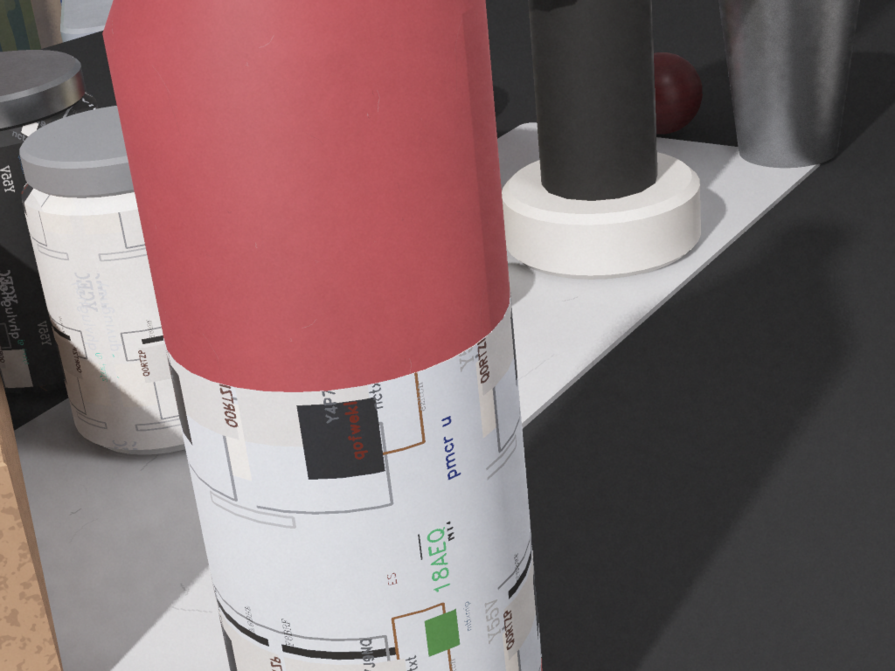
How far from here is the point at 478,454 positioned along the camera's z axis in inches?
14.41

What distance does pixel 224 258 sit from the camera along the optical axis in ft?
1.09

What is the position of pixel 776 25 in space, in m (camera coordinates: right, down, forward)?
(0.178, -0.167, 0.811)

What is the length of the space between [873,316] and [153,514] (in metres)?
0.34

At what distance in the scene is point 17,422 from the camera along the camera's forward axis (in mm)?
674

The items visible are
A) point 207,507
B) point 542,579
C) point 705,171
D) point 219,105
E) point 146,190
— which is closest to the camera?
point 219,105

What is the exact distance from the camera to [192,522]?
0.58 m

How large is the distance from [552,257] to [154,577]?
0.927 ft

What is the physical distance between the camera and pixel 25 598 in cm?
46.4

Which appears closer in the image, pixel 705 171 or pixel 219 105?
pixel 219 105

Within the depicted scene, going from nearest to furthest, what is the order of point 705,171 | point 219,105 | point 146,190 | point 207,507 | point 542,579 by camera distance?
point 219,105
point 146,190
point 207,507
point 542,579
point 705,171

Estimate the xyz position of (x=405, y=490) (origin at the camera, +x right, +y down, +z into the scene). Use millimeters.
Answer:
(-10, 37, 356)

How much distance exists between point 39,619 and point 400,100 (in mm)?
236

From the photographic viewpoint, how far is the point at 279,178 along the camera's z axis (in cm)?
31.9

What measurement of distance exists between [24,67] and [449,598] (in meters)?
0.40

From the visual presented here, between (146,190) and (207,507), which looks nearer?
(146,190)

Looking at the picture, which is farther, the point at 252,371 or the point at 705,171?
the point at 705,171

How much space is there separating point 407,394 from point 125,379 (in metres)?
0.29

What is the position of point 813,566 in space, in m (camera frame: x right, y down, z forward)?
(0.127, 0.080, 0.522)

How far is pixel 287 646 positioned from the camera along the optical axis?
379mm

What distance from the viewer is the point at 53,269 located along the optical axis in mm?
597

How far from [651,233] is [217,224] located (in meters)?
0.43

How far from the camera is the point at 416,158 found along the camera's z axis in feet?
1.07
